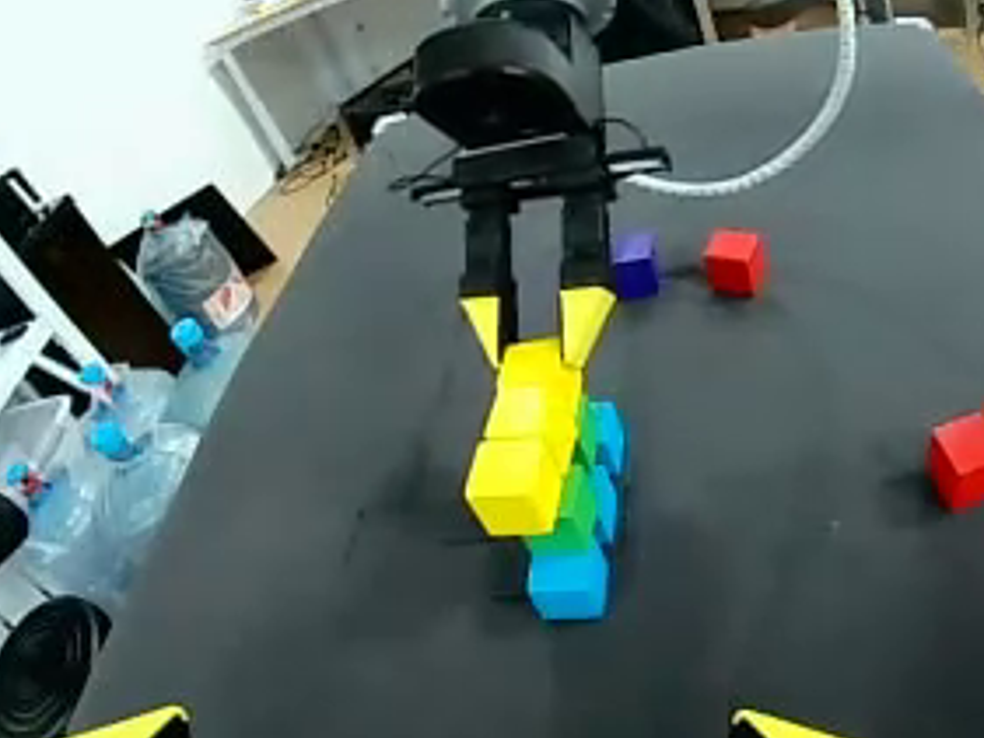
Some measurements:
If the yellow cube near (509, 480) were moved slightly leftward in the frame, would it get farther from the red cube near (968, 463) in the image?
Yes
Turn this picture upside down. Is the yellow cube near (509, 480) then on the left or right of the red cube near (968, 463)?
Right
